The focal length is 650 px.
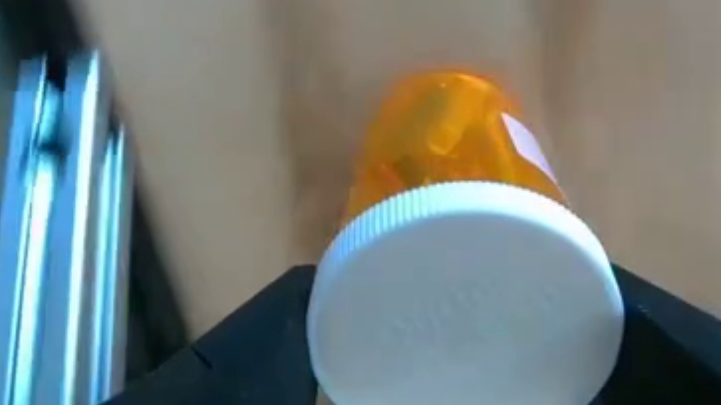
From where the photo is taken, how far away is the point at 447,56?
142 millimetres

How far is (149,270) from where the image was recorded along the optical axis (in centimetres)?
17.3

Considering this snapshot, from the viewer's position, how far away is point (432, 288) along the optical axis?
86mm

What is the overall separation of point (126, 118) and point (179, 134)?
0.013 metres

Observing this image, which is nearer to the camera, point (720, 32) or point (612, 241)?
point (720, 32)

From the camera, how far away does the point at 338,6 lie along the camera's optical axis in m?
0.140

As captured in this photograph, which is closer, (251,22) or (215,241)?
(251,22)

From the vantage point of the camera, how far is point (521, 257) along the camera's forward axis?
0.083 m

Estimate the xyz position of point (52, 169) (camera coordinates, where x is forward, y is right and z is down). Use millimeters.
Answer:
(144, -66, -7)

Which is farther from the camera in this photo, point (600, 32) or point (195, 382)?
point (600, 32)

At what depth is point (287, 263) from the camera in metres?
0.168

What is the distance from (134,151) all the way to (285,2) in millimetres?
52

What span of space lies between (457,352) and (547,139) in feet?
0.244

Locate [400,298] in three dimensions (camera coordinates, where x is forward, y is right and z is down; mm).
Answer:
(86, 5, 13)

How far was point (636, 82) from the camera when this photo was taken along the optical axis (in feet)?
0.460

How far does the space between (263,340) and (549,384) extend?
42mm

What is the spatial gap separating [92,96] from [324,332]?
0.089 metres

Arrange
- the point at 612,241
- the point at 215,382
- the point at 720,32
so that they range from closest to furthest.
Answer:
the point at 215,382, the point at 720,32, the point at 612,241

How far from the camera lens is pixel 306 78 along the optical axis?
0.147 meters

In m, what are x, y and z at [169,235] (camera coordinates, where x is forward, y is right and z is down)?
(0.168, -0.048, 0.008)

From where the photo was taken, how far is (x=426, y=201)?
0.083 metres

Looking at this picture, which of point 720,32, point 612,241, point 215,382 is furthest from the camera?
point 612,241

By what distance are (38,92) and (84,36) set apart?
0.62 inches
